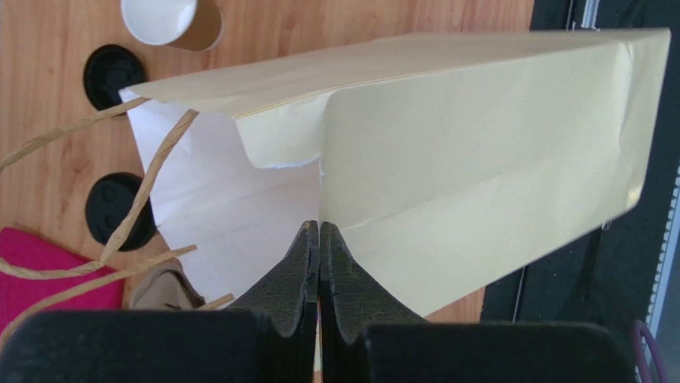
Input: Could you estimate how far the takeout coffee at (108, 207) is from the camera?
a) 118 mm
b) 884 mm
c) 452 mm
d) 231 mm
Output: c
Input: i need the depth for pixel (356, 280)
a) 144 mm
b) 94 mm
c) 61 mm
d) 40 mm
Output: b
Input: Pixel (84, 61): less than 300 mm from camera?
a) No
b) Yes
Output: a
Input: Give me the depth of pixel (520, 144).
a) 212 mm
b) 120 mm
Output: a
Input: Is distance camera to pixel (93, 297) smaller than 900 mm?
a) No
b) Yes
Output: b
